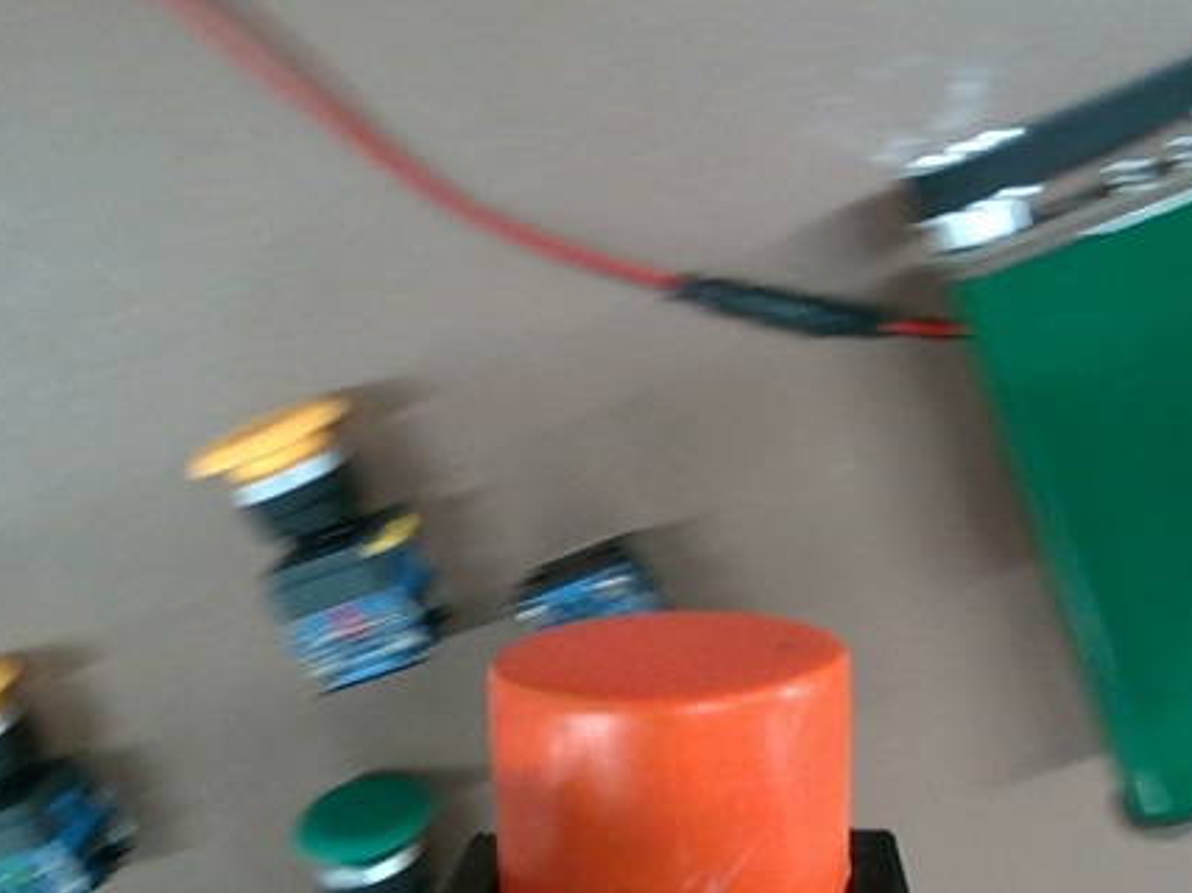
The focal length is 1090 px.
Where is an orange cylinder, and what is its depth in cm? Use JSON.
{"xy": [671, 746], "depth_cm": 11.6}
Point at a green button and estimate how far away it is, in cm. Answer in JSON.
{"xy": [372, 816], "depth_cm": 32.8}
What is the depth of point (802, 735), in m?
0.123
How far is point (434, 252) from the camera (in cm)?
29.7
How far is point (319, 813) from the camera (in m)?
0.329
